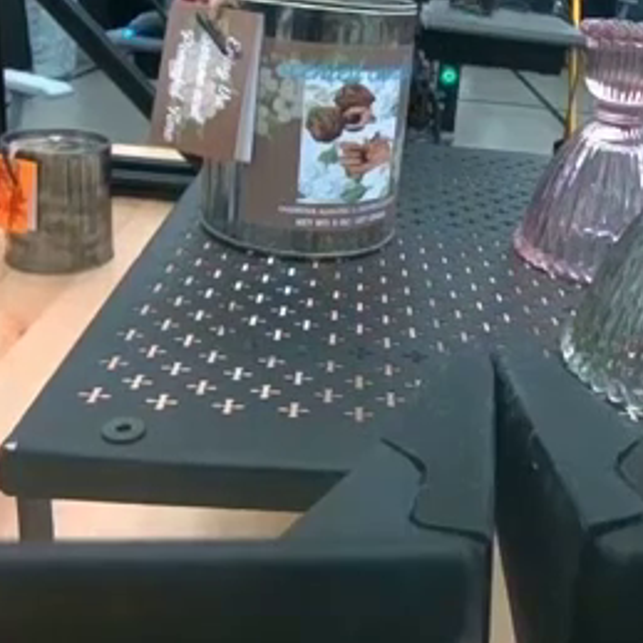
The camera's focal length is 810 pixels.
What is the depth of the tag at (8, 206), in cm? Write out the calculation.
Actual span ~ 4.8 cm
Edges: (8, 165), (8, 232)
Span in pixels = 232 - 165 = 67 px
Depth = focal length * actual span / span in pixels = 810 * 4.8 / 67 = 58.0 cm
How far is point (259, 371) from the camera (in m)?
0.215
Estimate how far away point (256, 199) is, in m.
0.282
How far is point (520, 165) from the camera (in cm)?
45.9
